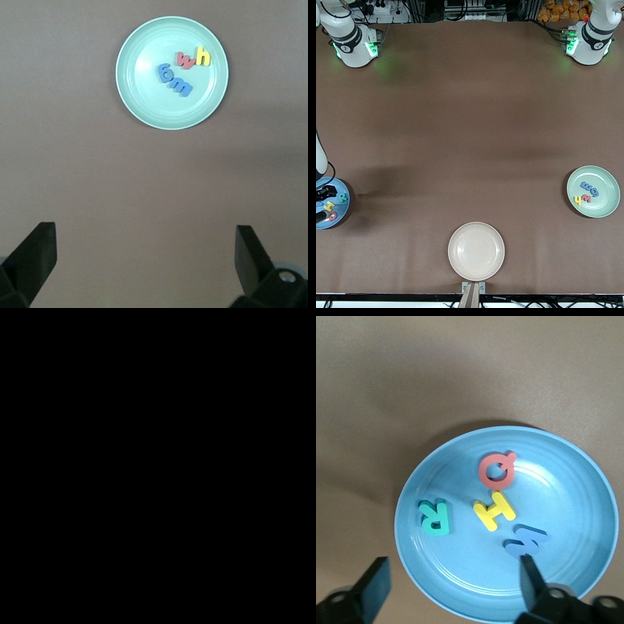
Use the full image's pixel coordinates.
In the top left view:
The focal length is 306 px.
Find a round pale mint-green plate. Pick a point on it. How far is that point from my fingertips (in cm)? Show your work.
Where the fingertips would meet: at (146, 240), depth ≈ 16.4 cm
Round pale mint-green plate: at (139, 93), depth ≈ 56.8 cm
Ahead = object depth − fingertip depth = 56.8 − 16.4 = 40.4 cm
Right of the fingertips ≈ -3.7 cm
Down from the fingertips ≈ -12.0 cm
Total distance = √(ahead² + right² + down²) = √(40.4² + (-3.7)² + (-12.0)²) = 42.3 cm
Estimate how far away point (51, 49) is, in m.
0.565
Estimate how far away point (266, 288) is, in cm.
9.9
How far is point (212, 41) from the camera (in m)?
0.537
